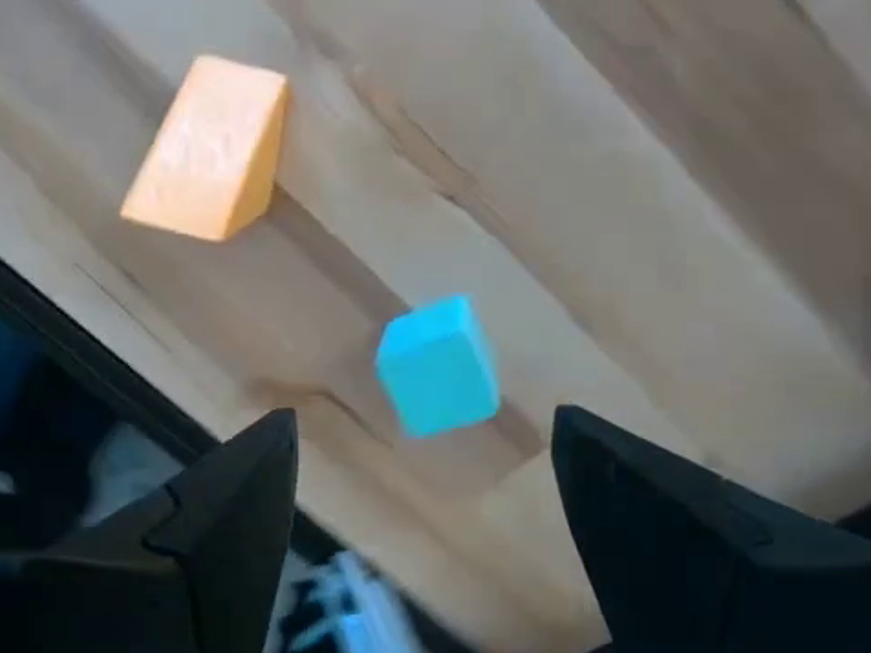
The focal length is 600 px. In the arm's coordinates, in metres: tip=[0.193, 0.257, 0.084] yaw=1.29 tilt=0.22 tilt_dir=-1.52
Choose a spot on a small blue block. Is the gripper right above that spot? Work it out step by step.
Small blue block: at (434, 359)
Going straight down, the gripper lands at: (470, 271)
Gap right in the image ≈ -0.007 m
Gap up in the image ≈ -0.016 m
Image right, in the arm's axes = (cos(yaw), sin(yaw)) = (cos(1.29), sin(1.29)) = (0.277, 0.961)
Image up, in the arm's axes = (-sin(yaw), cos(yaw)) = (-0.961, 0.277)
Move = gap right × image right + gap up × image up = -0.007 × (0.277, 0.961) + (-0.016) × (-0.961, 0.277) = (0.013, -0.011) m
New position = tip + move = (0.193, 0.257) + (0.013, -0.011) = (0.206, 0.246) m
Length of the move = √(0.013² + (-0.011)²) = 0.017 m
Lined up (within 0.02 m)? 0.017 < 0.02, so yes
